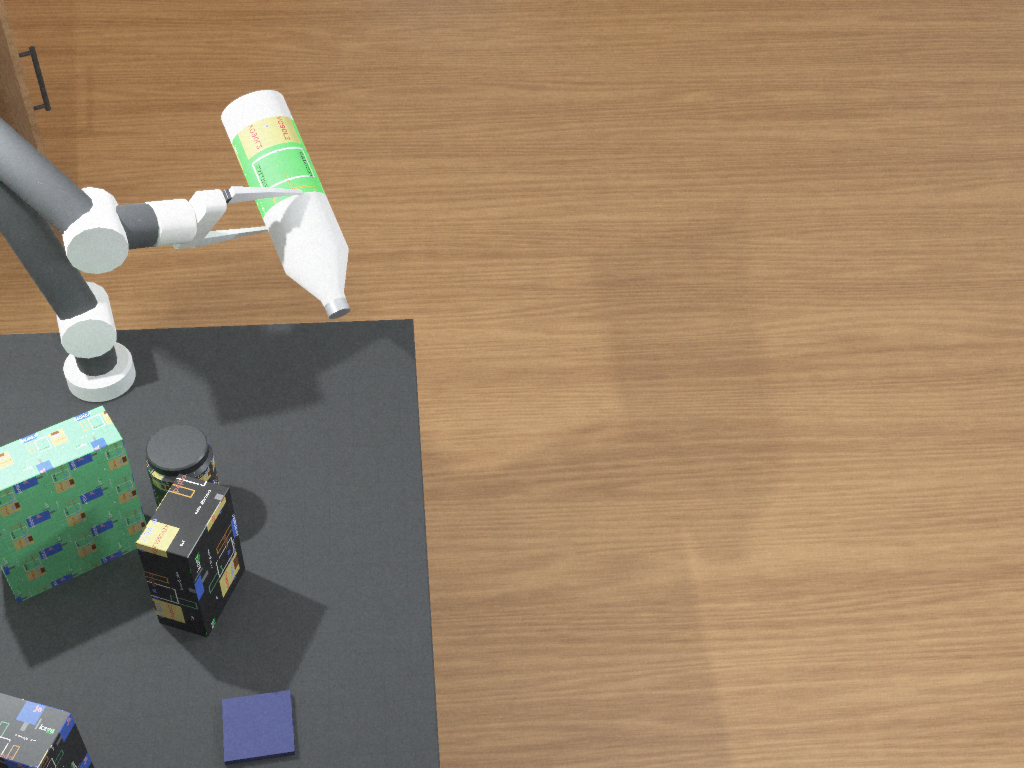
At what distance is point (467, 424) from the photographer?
258.5 centimetres

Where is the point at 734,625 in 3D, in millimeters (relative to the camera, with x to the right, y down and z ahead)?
(393, 426, 2289)

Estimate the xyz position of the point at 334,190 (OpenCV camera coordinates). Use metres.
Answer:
(-0.419, -0.457, 3.066)

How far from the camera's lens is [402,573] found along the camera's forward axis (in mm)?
1597

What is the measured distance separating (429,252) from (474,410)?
1.595ft

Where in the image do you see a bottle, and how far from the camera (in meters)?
(293,216), 1.662 meters

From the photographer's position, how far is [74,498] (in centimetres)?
148.7

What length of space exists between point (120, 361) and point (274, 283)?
108.4cm

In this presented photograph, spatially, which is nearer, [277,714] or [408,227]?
[277,714]

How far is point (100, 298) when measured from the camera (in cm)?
170.7

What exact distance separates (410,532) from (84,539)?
392mm

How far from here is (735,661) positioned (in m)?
2.240

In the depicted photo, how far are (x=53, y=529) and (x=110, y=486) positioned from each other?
81 mm

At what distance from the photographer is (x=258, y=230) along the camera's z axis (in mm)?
1717

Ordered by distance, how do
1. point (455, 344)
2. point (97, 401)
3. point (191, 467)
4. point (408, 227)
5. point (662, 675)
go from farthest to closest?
point (408, 227), point (455, 344), point (662, 675), point (97, 401), point (191, 467)

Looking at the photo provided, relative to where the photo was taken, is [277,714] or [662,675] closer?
[277,714]

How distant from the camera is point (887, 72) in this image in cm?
349.2

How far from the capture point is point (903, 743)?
84.51 inches
